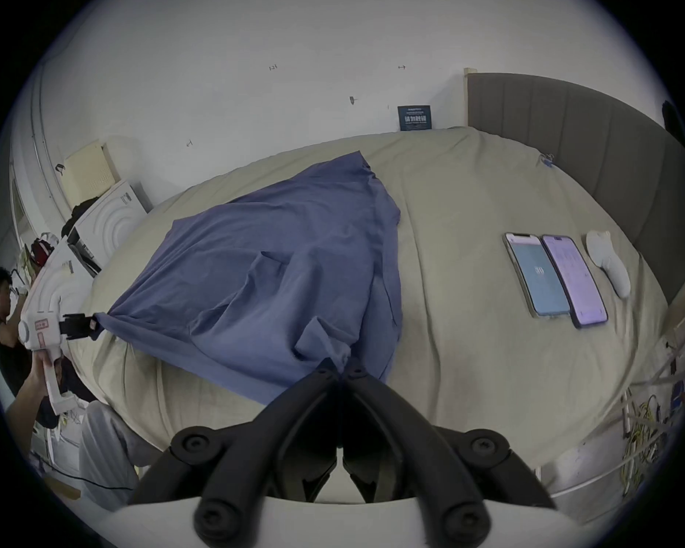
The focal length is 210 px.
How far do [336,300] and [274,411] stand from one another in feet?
0.483

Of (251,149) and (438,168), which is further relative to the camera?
(251,149)

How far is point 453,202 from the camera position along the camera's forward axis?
0.323 meters

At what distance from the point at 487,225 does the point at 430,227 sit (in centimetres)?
9.9

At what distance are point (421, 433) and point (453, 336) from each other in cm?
16.0

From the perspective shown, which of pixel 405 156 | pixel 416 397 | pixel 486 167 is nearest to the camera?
pixel 416 397

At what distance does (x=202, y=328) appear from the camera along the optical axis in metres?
0.214

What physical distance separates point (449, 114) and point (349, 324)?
4.018 feet

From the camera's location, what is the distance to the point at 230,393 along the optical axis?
0.185m

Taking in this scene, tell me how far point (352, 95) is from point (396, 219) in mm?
930

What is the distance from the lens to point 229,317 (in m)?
0.210

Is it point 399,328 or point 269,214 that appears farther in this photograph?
point 269,214

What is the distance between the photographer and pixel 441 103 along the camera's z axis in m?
0.763

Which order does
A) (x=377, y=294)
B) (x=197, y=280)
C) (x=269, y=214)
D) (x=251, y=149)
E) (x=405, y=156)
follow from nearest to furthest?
(x=377, y=294) → (x=197, y=280) → (x=269, y=214) → (x=405, y=156) → (x=251, y=149)

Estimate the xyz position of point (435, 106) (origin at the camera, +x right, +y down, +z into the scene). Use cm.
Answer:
(48.4, -87.2, 78.2)

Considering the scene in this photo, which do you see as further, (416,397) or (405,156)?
(405,156)

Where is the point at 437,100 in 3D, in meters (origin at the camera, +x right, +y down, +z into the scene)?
(0.492, -0.901, 0.754)

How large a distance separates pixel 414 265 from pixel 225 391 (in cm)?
27.5

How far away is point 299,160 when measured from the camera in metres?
0.664

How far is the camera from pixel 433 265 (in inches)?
9.77

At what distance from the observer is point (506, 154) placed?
40.7 centimetres

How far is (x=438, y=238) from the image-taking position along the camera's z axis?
10.88 inches

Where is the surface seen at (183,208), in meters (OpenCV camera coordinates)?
(-0.680, -0.279, 0.689)
